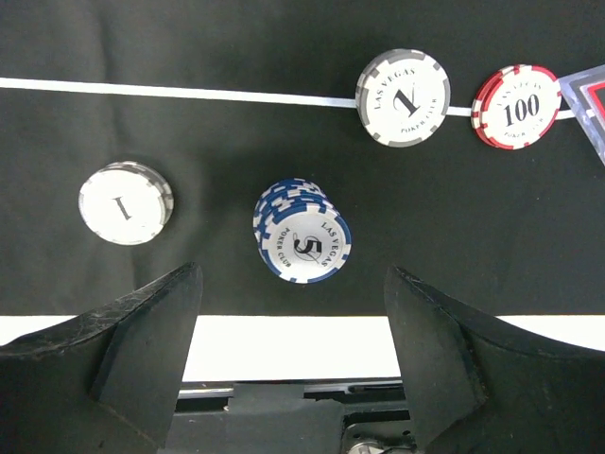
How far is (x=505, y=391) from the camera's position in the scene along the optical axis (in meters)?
0.064

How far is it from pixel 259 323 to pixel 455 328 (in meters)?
0.167

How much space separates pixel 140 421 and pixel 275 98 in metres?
0.139

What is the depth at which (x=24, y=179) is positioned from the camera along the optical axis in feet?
0.591

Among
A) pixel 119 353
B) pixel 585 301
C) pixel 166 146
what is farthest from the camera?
pixel 585 301

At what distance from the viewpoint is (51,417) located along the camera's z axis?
0.061 metres

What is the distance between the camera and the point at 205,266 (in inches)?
8.36

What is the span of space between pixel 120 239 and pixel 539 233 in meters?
0.237

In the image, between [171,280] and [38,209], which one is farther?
[38,209]

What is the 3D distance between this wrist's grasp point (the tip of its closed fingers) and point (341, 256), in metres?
0.030

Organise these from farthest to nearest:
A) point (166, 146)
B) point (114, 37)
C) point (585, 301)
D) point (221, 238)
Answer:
point (585, 301) > point (221, 238) > point (166, 146) > point (114, 37)

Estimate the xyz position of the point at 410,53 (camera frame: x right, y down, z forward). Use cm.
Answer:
(4.6, -7.1, 15.3)

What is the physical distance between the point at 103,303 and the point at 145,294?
0.134 meters

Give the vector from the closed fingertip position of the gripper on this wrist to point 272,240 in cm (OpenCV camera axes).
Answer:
(-0.9, -1.2, 1.3)

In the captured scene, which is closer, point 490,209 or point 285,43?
point 285,43

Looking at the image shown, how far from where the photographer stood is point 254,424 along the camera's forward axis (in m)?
0.282

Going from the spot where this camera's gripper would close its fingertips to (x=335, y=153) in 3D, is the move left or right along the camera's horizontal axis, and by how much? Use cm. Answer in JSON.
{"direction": "right", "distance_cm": 2.0}

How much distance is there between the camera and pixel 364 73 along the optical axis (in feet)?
0.549

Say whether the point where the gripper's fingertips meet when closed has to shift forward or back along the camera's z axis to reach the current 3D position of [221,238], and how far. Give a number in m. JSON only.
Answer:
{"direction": "forward", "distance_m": 0.056}

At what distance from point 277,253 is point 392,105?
81 mm

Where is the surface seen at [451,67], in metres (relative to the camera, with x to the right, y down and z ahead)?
(0.071, -0.075, 0.175)

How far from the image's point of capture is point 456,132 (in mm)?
189

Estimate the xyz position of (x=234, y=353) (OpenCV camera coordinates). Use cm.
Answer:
(-4.3, 8.4, 24.5)

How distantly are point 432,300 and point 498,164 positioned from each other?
13.1 cm

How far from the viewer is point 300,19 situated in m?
0.160

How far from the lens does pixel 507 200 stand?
0.210 m

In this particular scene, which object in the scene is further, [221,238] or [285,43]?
[221,238]
